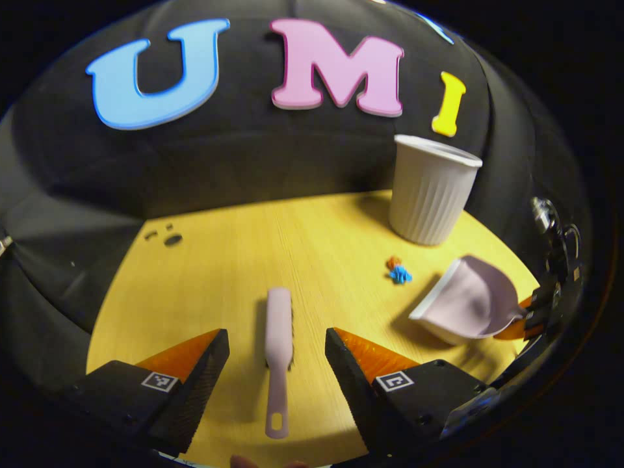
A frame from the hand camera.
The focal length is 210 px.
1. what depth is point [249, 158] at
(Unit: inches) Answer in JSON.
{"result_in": 16.0}
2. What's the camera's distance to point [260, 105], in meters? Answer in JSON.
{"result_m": 0.326}
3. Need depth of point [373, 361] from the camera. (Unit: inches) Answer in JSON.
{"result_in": 3.5}
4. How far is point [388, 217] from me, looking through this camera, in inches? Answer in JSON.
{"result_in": 18.8}
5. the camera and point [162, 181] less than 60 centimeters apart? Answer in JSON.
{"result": true}
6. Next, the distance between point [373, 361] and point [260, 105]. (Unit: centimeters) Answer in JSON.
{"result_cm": 45.0}
